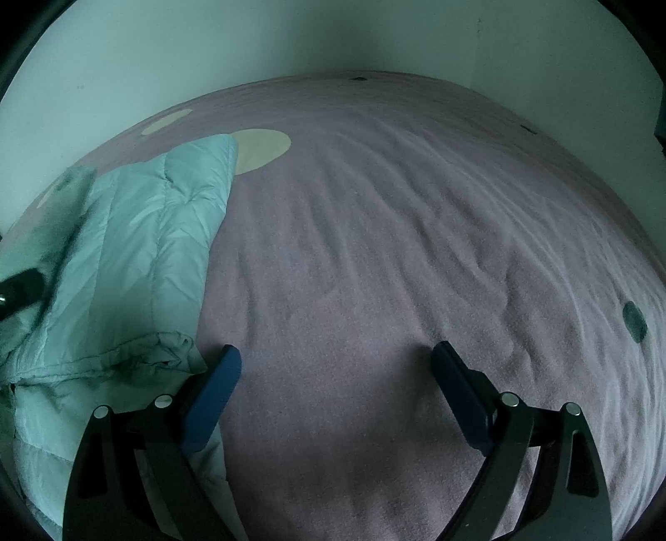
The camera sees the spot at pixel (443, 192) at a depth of 19 centimetres.
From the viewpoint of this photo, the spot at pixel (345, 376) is 11 centimetres away.
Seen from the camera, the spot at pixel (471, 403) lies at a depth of 7 centimetres.
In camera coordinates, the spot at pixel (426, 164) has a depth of 22 centimetres.
